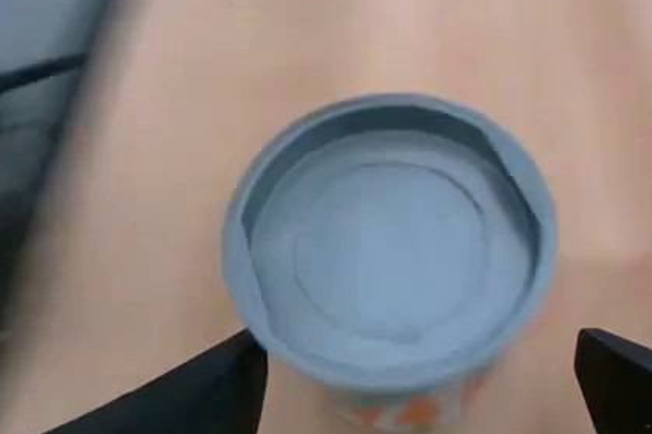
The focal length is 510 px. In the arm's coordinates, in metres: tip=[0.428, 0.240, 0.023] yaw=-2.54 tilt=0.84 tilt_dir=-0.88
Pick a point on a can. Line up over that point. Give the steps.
Can: pixel (394, 265)
Where the gripper would land: (429, 346)
Offset right in the image ≈ -0.005 m
Offset up in the image ≈ 0.007 m
Image right, in the arm's axes = (cos(yaw), sin(yaw)) = (cos(-2.54), sin(-2.54)) = (-0.824, -0.566)
Image up, in the arm's axes = (-sin(yaw), cos(yaw)) = (0.566, -0.824)
Move = offset right × image right + offset up × image up = -0.005 × (-0.824, -0.566) + 0.007 × (0.566, -0.824) = (0.008, -0.003) m
Target = tip + move = (0.428, 0.240) + (0.008, -0.003) = (0.436, 0.237) m
Length of the move = √(0.008² + (-0.003)²) = 0.009 m
Lined up before moving (within 0.02 m)? 0.009 < 0.02, so yes
